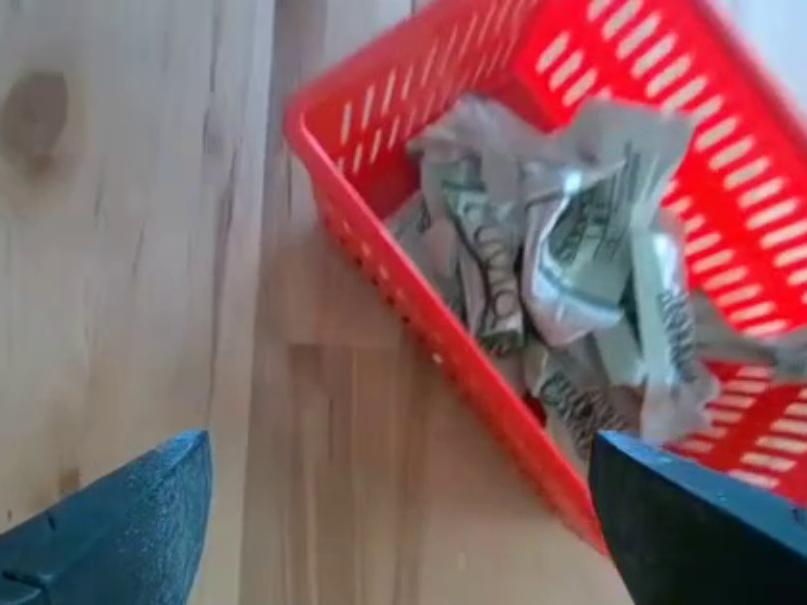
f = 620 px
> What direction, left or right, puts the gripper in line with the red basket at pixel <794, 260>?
right
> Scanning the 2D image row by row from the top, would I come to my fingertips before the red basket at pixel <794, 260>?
no
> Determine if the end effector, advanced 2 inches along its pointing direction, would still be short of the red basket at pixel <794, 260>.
yes
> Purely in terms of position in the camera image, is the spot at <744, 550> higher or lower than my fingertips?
lower
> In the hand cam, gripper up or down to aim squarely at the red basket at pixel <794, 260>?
up
